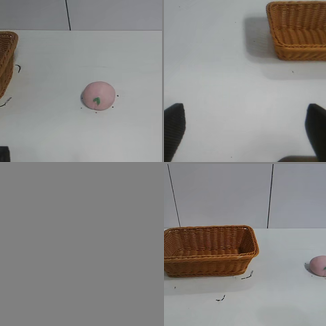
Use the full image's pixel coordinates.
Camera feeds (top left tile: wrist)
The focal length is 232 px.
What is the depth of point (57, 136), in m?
0.428
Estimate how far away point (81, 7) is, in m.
0.666
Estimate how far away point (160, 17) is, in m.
0.673
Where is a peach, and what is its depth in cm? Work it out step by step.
Location: (100, 95)
Edges: (84, 89), (113, 103)
Apparent span = sqrt((113 - 84)^2 + (103 - 89)^2) = 32 px
True span: about 6.7 cm
Distance from the camera = focal length * true span / apparent span = 232 * 6.7 / 32 = 48.6 cm
